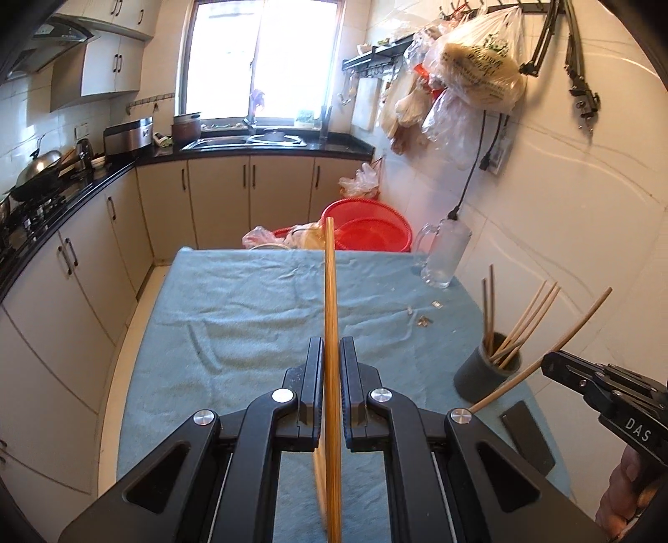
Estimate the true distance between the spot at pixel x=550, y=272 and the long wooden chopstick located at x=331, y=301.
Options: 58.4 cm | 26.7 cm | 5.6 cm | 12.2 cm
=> 58.4 cm
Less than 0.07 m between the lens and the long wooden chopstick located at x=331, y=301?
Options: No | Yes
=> No
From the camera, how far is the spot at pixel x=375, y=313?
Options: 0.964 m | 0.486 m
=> 0.486 m
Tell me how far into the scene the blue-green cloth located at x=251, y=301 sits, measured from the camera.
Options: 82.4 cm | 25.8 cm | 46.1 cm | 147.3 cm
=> 46.1 cm
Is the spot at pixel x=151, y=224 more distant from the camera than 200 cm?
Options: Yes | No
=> No
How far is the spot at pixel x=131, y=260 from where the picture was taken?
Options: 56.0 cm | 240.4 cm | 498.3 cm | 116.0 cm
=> 116.0 cm
